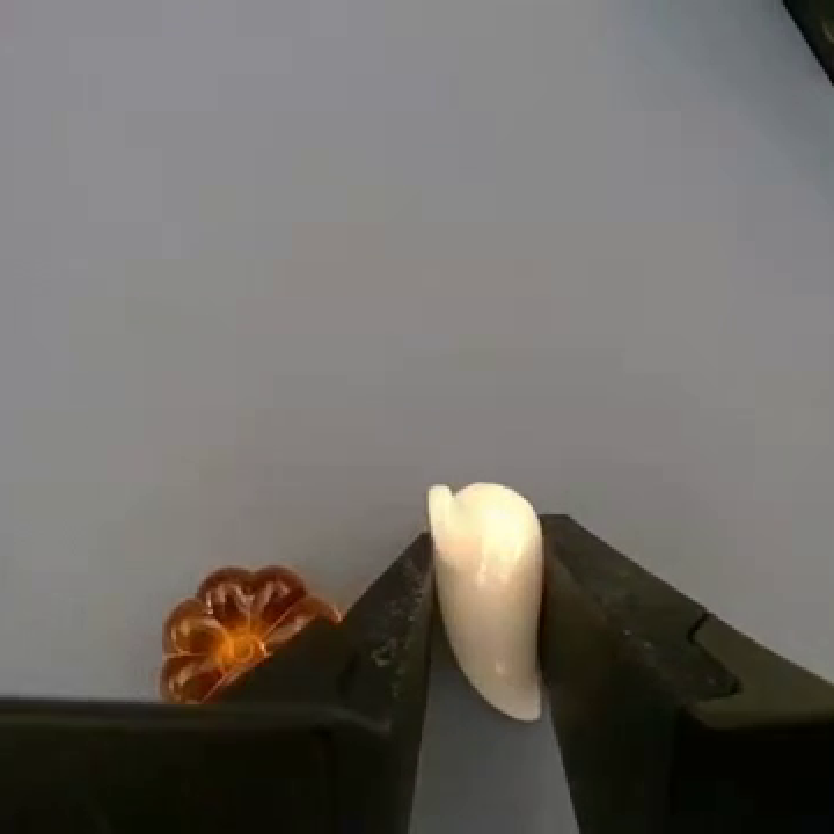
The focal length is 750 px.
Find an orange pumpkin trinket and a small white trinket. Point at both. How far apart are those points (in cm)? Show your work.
Orange pumpkin trinket: at (242, 631), depth ≈ 9.9 cm
Small white trinket: at (489, 582), depth ≈ 9.7 cm
Gap in the image plane ≈ 3.3 cm
Depth gap = 9.9 − 9.7 = 0.2 cm
Distance = √(gap in the image plane² + depth gap²) = √(3.3² + 0.2²) = 3.3 cm
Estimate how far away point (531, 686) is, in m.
0.10
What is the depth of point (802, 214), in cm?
14.1
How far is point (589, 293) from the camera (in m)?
0.13
